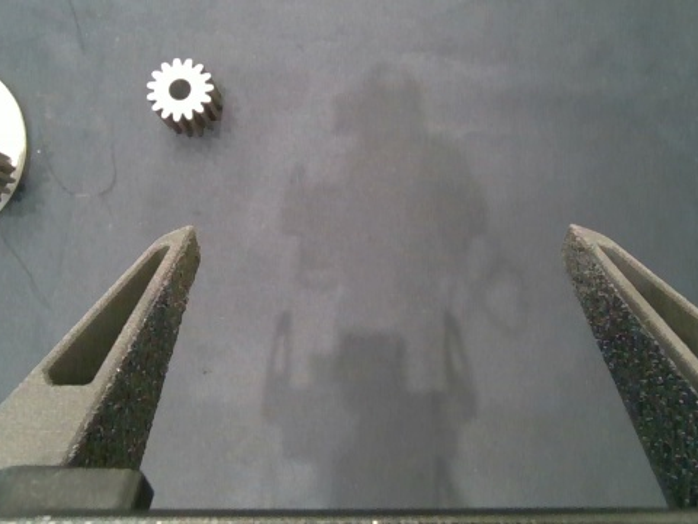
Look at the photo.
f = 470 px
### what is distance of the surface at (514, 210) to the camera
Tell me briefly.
It's about 0.314 meters away.

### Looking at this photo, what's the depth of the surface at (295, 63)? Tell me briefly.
The surface at (295, 63) sits about 0.327 meters away.

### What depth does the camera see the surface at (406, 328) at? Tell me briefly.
Close to 0.304 meters.

